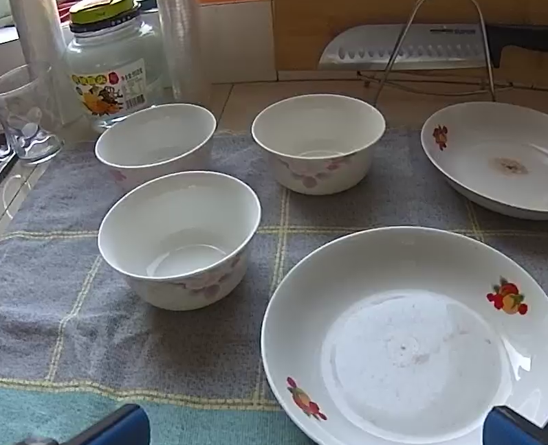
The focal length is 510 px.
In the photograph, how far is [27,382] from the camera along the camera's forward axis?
313mm

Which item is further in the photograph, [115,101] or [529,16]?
[115,101]

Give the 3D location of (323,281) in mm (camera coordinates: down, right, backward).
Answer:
(38, 32, -330)

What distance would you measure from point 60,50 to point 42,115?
0.264 feet

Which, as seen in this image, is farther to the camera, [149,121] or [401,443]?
[149,121]

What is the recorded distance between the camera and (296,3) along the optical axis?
49.6cm

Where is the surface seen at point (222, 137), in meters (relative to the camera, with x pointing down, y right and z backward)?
(-0.086, -0.052, -0.511)

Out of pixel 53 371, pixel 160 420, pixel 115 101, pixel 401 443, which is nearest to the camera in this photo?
pixel 401 443

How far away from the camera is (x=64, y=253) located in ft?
1.346

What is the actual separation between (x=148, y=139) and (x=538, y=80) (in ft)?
1.333

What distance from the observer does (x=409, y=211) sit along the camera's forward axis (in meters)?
0.410

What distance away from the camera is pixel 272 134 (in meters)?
0.451

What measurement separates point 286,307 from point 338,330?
38mm

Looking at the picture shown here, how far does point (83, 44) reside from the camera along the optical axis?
51.3cm

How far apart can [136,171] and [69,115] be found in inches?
8.39

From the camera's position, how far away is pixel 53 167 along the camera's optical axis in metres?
0.523

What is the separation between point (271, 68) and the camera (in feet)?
2.036

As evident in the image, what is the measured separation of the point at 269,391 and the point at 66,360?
0.141 m

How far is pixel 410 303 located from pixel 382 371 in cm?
5.8

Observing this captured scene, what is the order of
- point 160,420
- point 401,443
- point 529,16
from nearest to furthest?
point 401,443 < point 160,420 < point 529,16

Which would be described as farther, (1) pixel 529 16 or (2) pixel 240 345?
(1) pixel 529 16

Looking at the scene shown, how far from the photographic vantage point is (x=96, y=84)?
1.713 ft

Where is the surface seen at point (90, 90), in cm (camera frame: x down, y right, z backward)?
(-14.9, -20.3, -52.8)
